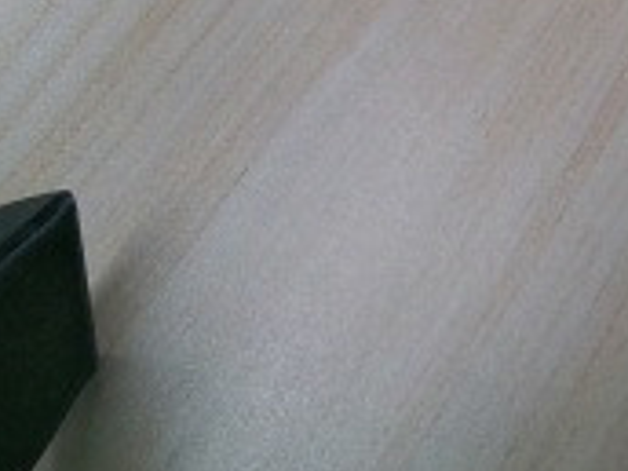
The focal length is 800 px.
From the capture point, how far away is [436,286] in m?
0.105

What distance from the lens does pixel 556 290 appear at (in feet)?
0.338

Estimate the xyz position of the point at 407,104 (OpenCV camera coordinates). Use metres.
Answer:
(0.014, -0.019, 0.115)

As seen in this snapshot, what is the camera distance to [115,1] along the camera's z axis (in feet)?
0.411

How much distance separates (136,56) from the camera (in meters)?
0.121

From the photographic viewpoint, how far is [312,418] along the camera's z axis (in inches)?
3.95

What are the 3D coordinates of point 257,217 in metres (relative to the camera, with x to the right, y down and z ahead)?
(-0.007, -0.003, 0.110)

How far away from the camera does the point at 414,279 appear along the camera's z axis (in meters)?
0.105

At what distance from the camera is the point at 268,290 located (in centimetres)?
10.7

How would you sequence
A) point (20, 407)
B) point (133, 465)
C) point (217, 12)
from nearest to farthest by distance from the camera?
1. point (20, 407)
2. point (133, 465)
3. point (217, 12)

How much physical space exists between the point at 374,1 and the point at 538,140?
34 millimetres

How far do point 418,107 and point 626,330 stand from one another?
0.139 feet

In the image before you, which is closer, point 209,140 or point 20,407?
point 20,407

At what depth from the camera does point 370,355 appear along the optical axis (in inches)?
4.03

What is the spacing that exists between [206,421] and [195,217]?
2.7cm

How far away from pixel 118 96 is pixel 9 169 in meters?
0.018

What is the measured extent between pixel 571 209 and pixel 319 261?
0.035 meters

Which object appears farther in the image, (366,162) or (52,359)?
(366,162)

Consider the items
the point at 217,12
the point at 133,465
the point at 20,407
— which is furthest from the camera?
the point at 217,12

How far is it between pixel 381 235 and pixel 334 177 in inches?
0.43

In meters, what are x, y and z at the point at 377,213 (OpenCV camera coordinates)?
(0.009, -0.003, 0.109)

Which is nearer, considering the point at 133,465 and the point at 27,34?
the point at 133,465

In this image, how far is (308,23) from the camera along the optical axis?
0.121 m
